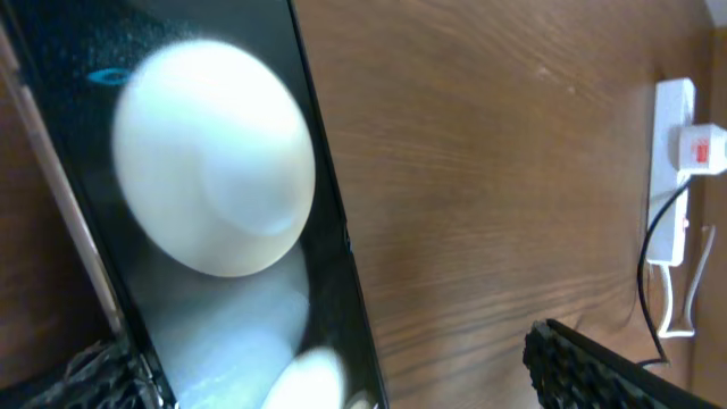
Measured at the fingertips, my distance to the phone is 9 cm.
